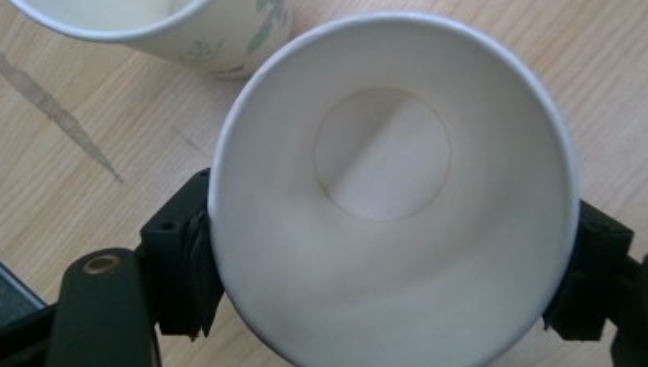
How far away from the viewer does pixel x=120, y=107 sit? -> 16.2 centimetres
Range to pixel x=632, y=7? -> 14.0 centimetres
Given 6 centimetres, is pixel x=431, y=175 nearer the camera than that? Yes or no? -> No
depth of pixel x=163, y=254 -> 7.0 centimetres
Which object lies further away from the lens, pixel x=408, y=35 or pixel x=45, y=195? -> Pixel x=45, y=195
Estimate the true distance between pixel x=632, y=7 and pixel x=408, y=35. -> 12.9 centimetres
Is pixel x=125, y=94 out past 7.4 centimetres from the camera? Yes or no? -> Yes
